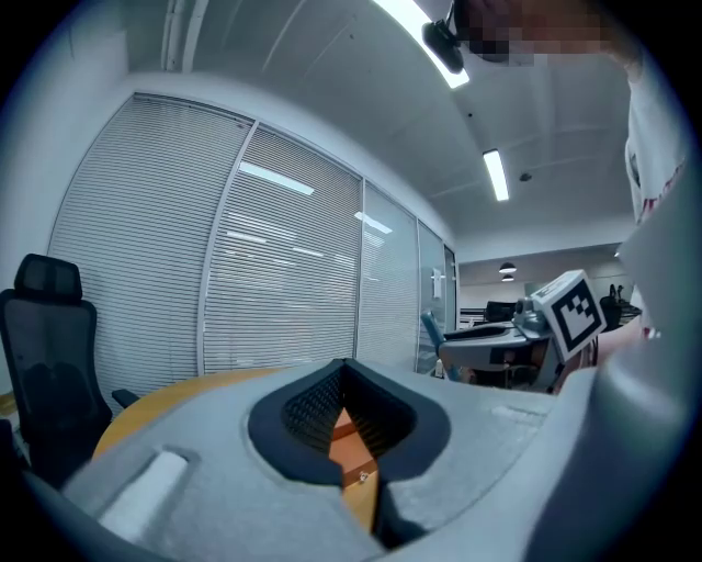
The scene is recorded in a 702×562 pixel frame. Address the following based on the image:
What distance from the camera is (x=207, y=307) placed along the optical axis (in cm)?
70.2

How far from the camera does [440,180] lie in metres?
2.750

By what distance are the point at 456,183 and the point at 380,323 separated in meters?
3.238

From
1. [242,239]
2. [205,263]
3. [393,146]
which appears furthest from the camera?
[393,146]

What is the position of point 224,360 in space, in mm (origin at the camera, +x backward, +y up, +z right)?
(-721, -444, -687)

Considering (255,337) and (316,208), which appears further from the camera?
(316,208)

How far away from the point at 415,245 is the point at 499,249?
2.855 m

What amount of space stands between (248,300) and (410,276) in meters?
1.795

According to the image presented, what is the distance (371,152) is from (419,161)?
1.269 meters

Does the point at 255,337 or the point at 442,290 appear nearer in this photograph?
the point at 255,337

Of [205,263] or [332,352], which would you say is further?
[332,352]

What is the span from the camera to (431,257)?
2.547 m

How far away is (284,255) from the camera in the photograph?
3.337ft

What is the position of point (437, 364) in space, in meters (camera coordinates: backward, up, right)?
(-2.288, -1.365, 1.378)

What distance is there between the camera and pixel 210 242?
2.354ft

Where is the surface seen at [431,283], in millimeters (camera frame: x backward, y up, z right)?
(-2468, -70, 1287)

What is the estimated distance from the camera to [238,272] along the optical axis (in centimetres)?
82.6

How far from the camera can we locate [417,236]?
2.264 m

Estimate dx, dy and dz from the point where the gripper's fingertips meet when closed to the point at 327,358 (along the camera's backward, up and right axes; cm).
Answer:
(-105.1, -53.8, -18.0)

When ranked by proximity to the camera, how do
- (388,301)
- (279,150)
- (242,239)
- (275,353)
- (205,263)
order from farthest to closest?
(388,301) > (279,150) > (275,353) > (242,239) > (205,263)

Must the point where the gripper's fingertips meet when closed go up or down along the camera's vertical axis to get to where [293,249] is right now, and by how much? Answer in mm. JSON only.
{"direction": "up", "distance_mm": 251}

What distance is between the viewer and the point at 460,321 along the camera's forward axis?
3.800 m

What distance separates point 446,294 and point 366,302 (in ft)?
8.130

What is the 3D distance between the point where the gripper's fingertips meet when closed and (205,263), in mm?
972

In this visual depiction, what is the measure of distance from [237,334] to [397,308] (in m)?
1.524

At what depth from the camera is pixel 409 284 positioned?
199.1cm

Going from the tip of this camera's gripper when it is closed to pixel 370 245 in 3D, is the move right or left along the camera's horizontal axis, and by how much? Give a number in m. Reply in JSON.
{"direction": "right", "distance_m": 0.181}
